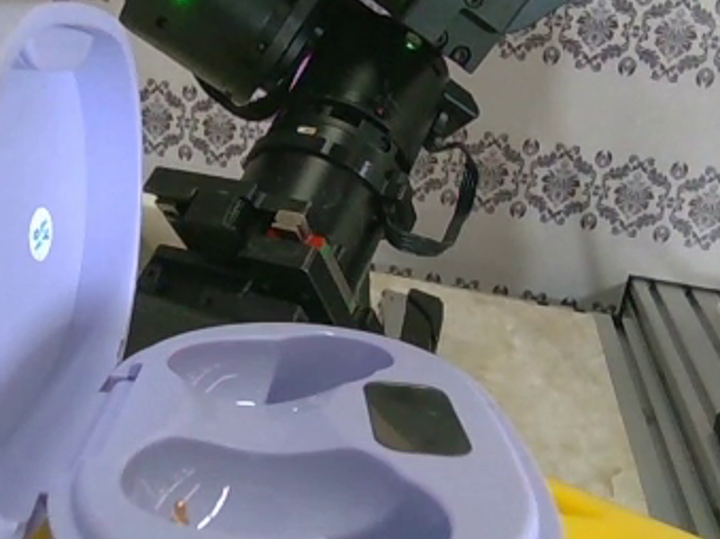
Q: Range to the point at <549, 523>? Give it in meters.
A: approx. 0.066 meters
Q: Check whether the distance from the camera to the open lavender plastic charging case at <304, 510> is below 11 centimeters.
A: yes
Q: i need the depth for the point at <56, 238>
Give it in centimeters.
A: approx. 8.6 centimeters
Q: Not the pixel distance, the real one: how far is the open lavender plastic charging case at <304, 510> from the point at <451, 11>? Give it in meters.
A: approx. 0.242 meters
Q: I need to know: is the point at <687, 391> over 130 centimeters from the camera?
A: no
